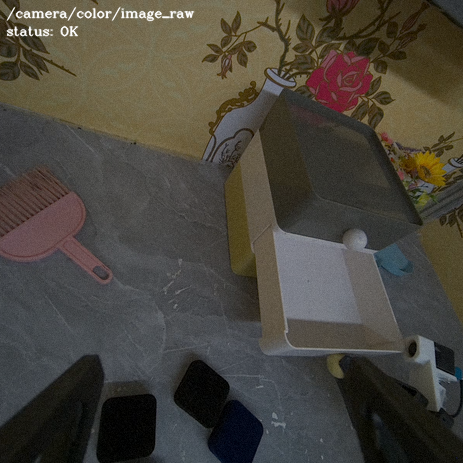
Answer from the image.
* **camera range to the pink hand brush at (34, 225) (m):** 0.350
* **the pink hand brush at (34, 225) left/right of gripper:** left
